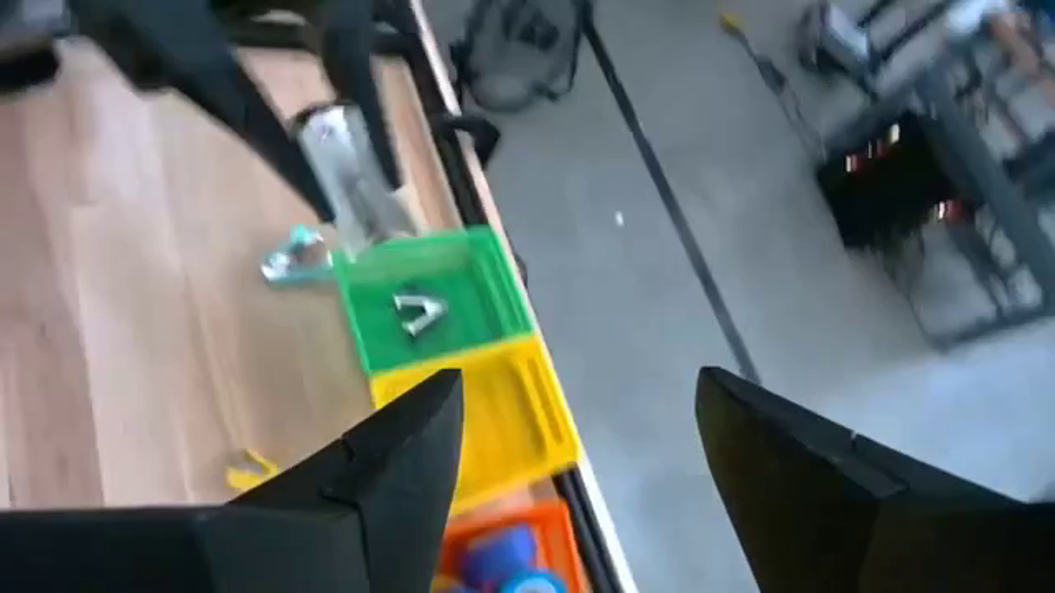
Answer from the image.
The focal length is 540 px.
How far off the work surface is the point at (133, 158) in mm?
~0 mm
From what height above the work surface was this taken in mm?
~460 mm
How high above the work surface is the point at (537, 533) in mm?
~40 mm
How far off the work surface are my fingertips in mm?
~368 mm
